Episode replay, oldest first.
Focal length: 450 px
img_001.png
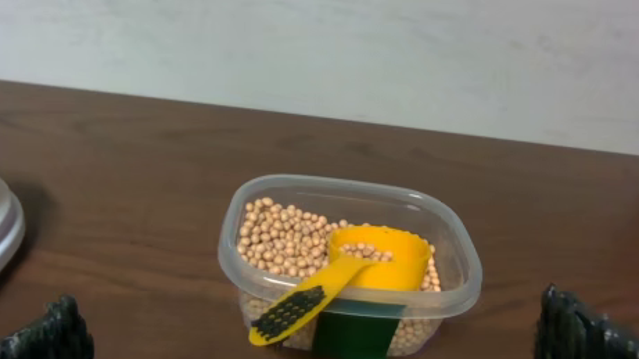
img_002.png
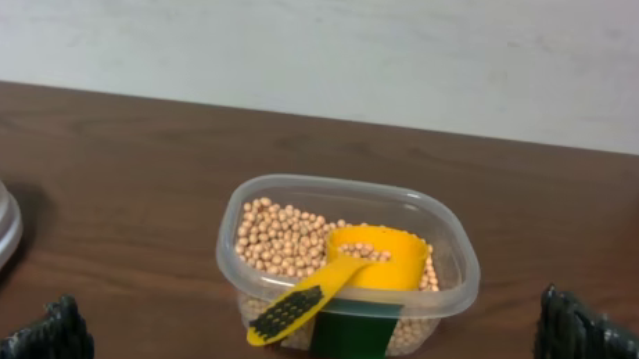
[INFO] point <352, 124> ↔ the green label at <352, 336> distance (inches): 15.3
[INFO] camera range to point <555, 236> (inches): 17.9
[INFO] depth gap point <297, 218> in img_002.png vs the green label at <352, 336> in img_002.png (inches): 2.2
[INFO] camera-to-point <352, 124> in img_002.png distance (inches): 24.4
